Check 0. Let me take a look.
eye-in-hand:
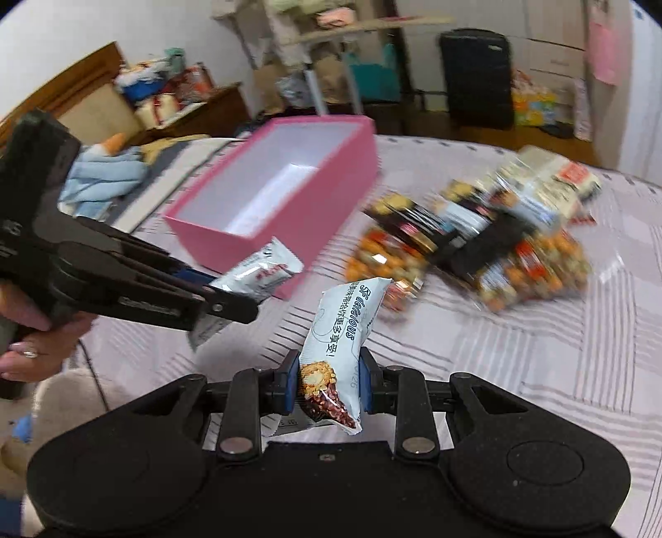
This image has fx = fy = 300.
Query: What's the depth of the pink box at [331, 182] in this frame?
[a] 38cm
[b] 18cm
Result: a
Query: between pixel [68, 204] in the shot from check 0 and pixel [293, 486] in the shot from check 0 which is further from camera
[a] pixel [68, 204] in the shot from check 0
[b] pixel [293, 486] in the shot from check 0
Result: a
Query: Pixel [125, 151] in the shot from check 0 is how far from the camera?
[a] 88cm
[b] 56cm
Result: a
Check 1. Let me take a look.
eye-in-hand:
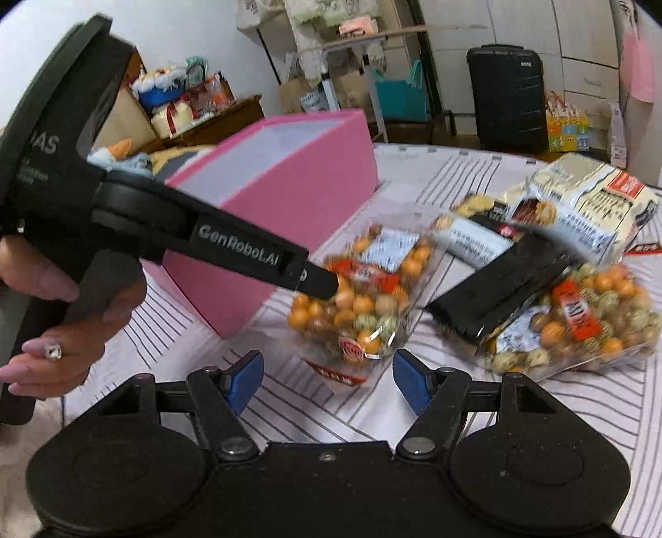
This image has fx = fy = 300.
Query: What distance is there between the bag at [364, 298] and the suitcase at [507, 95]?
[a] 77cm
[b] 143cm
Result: b
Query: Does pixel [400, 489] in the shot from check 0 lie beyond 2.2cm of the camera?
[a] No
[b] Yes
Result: b
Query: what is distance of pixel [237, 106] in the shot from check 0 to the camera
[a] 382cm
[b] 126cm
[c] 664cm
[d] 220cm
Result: b
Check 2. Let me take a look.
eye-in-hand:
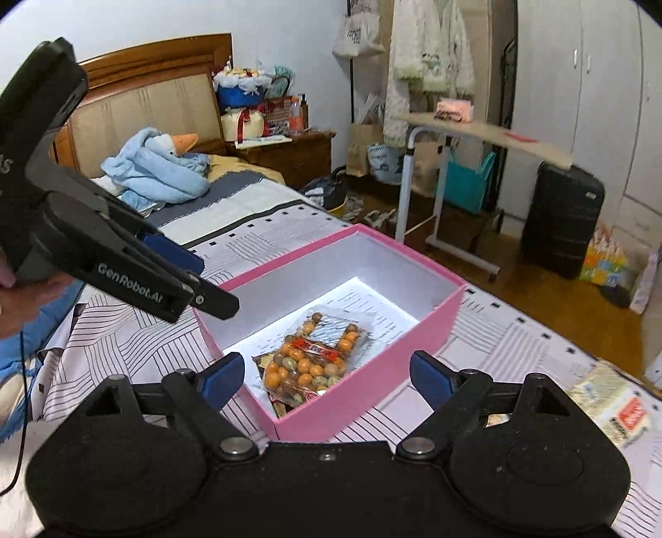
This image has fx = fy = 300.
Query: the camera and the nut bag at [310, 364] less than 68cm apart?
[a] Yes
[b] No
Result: a
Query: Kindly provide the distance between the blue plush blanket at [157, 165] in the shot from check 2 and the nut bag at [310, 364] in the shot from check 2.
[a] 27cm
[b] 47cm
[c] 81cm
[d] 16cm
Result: c
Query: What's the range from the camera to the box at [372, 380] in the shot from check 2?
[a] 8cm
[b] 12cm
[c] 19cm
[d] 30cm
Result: d
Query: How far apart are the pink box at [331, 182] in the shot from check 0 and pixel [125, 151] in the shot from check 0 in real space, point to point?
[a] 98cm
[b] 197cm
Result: a
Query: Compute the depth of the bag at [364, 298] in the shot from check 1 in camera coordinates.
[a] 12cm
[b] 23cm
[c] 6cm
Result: b
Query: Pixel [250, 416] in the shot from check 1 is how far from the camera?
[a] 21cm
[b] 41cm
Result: a
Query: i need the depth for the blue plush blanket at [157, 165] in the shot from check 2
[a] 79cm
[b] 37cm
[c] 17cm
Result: a
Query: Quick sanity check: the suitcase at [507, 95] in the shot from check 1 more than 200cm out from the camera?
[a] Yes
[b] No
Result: b
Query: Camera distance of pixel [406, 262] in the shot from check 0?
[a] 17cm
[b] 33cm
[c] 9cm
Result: b
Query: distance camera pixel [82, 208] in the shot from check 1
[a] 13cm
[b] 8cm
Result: b
